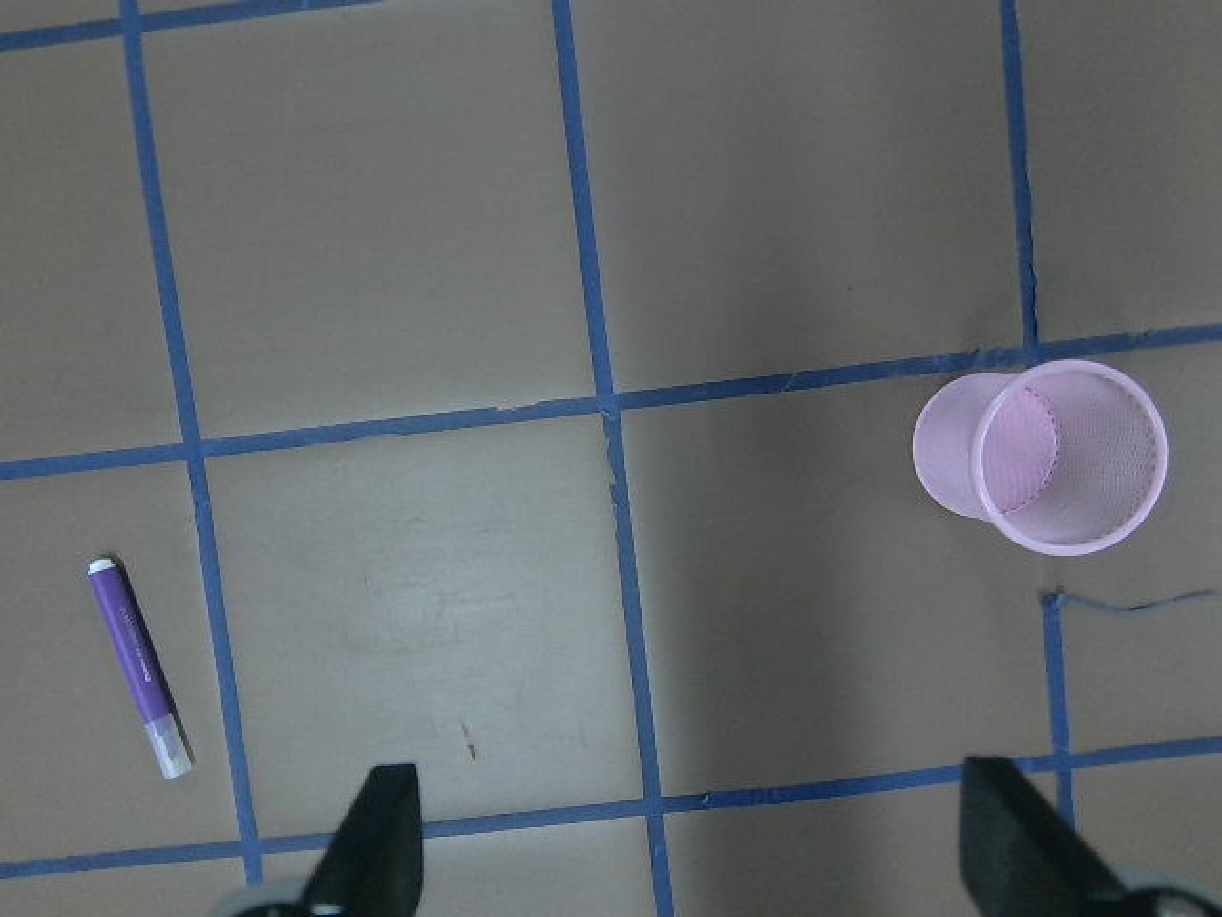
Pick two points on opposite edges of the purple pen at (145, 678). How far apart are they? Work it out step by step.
Actual span ≈ 13.5 cm
Edge pixels: (99, 558), (181, 772)
Apparent span = sqrt((181 - 99)^2 + (772 - 558)^2) = 229 px
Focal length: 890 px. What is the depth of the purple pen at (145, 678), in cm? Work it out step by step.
Distance from the camera = focal length * actual span / apparent span = 890 * 13.5 / 229 = 52.5 cm
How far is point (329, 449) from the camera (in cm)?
51.0
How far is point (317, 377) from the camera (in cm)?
50.7
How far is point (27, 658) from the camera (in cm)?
52.2
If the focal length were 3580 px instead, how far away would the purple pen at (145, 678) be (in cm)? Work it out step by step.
Distance from the camera = focal length * actual span / apparent span = 3580 * 13.5 / 229 = 211.0 cm
